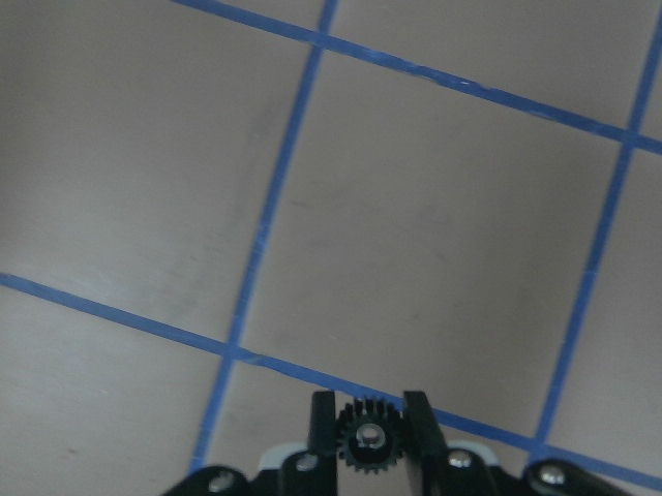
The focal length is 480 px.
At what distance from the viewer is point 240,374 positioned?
0.358 m

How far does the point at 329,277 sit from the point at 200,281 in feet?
0.314

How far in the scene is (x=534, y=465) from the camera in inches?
4.32

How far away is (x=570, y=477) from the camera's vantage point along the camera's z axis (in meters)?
0.103

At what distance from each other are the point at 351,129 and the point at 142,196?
162mm

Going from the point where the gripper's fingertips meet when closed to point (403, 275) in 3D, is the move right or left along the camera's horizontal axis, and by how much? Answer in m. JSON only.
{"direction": "right", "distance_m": 0.040}

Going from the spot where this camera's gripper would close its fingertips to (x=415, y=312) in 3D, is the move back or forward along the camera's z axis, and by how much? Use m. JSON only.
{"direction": "forward", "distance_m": 0.193}

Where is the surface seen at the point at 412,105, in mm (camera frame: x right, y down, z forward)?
(57, -103, 348)

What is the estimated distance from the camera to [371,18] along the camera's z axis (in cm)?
34.7

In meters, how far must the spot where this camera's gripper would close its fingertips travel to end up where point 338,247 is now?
0.201

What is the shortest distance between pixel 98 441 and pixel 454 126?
1.162 ft

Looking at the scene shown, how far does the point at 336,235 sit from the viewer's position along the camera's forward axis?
353mm

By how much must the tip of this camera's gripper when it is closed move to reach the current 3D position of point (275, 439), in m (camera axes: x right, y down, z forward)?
(-0.055, 0.085, 0.199)

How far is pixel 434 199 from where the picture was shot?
0.350 metres

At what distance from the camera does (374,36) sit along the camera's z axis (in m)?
0.347

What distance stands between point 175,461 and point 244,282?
0.145 metres

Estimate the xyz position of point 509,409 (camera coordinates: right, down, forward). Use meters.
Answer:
(0.129, 0.119, 0.353)

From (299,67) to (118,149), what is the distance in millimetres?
146

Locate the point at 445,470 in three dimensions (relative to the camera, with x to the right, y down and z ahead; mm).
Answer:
(25, 51, 109)

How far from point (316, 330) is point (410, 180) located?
0.426ft

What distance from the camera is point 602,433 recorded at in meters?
0.352

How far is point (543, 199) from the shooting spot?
1.141 ft
